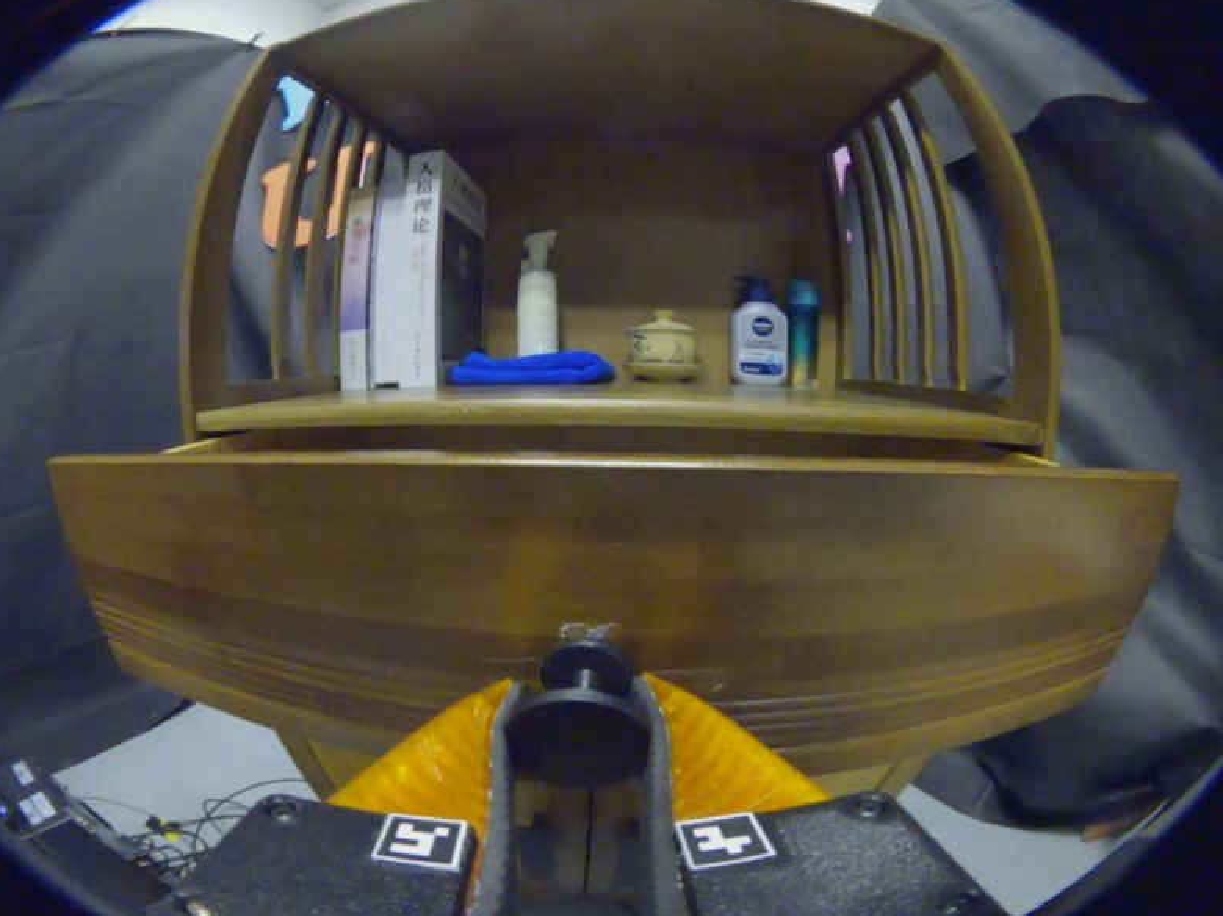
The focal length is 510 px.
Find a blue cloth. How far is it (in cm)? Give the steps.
Location: (567, 367)
Edge pixels: (454, 369), (611, 366)
Apparent span = √((611 − 454)² + (369 − 366)²) = 157 px
Real span ≈ 14.0 cm
Depth = focal length × real span / apparent span = 510 × 14.0 / 157 = 45.5 cm
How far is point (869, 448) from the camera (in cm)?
25.2
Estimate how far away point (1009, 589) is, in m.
0.128
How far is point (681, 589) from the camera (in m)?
0.133
